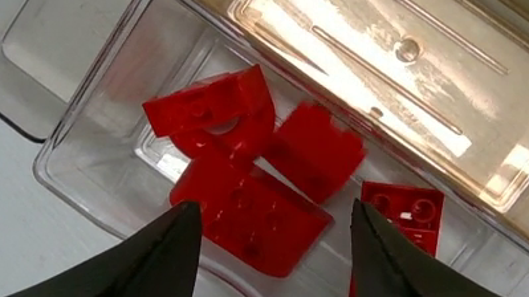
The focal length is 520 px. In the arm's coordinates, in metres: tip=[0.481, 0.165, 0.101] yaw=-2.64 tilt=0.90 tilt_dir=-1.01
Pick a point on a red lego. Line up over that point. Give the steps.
Red lego: pixel (316, 154)
Going straight down, the gripper lands at: (291, 199)
Offset right in the image ≈ 0.010 m
Offset up in the image ≈ 0.018 m
Image right, in the arm's axes = (cos(yaw), sin(yaw)) = (cos(-2.64), sin(-2.64)) = (-0.877, -0.481)
Image up, in the arm's axes = (-sin(yaw), cos(yaw)) = (0.481, -0.877)
Move = offset right × image right + offset up × image up = 0.010 × (-0.877, -0.481) + 0.018 × (0.481, -0.877) = (0.000, -0.021) m
New position = tip + move = (0.481, 0.165) + (0.000, -0.021) = (0.481, 0.144) m
Distance to move = √(0.000² + (-0.021)²) = 0.021 m
Already lined up (within 0.02 m)? 0.021 ≥ 0.02, so no
